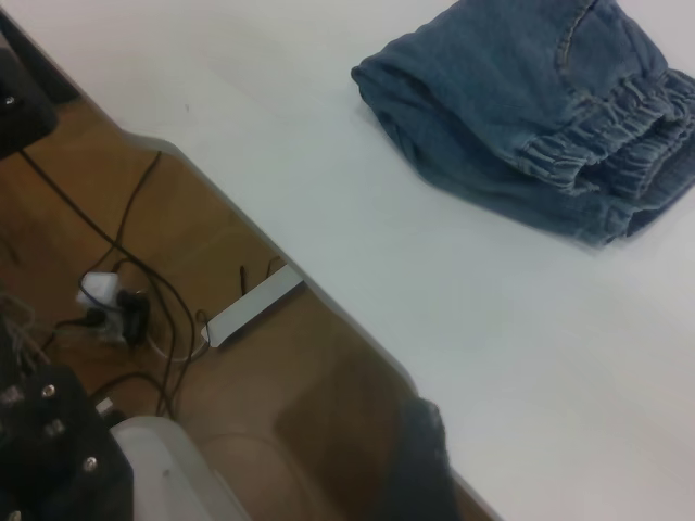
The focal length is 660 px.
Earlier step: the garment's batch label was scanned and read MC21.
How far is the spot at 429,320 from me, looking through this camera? ~0.469 m
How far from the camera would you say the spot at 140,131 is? ~0.598 m
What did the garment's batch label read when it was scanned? The batch label read MC21.
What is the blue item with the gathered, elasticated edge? Folded denim pants
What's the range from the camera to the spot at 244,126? ~0.585 m
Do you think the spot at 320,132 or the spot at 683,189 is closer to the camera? the spot at 683,189
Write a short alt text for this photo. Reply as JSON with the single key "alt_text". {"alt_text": "Folded blue denim garment on a white table, with cables on the brown floor below"}
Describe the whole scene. A folded piece of blue denim clothing rests on a white tabletop. Beyond the table's edge, a brown floor is visible with tangled dark cables and plugs on it. Dark mechanical parts with screws show along the left side of the view.
